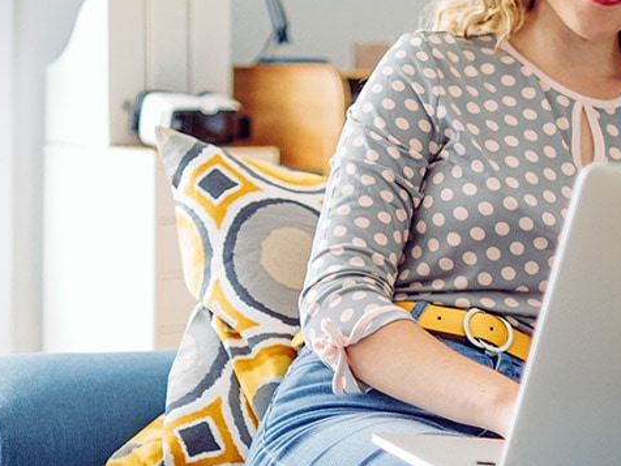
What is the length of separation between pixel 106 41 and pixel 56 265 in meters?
0.53

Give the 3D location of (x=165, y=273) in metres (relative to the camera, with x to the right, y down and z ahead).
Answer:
(-0.26, 0.07, 2.82)

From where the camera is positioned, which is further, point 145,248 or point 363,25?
point 363,25

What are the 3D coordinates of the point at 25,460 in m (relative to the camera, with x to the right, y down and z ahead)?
(-0.26, 0.21, 1.47)

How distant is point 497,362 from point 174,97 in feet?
5.40

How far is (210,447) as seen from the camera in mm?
1469

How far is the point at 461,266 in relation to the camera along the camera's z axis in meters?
1.37

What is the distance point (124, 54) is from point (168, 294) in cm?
48

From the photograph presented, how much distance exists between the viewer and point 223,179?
1.59m

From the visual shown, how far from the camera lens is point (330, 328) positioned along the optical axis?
4.12 feet

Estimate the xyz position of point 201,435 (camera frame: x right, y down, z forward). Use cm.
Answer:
(-10, 19, 147)

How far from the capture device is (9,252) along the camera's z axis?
3262mm

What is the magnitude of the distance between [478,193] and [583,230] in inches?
21.6

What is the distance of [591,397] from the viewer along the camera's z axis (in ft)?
2.84

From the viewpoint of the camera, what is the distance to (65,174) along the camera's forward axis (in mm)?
3158

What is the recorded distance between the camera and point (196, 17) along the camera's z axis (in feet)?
9.98

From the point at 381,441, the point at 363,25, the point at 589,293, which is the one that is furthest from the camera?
the point at 363,25

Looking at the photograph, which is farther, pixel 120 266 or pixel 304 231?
pixel 120 266

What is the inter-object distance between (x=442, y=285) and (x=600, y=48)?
321mm

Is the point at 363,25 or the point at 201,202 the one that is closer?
the point at 201,202

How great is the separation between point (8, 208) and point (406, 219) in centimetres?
201

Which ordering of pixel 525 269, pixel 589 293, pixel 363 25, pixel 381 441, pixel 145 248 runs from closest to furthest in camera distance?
pixel 589 293 → pixel 381 441 → pixel 525 269 → pixel 145 248 → pixel 363 25

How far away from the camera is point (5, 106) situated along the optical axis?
3215mm
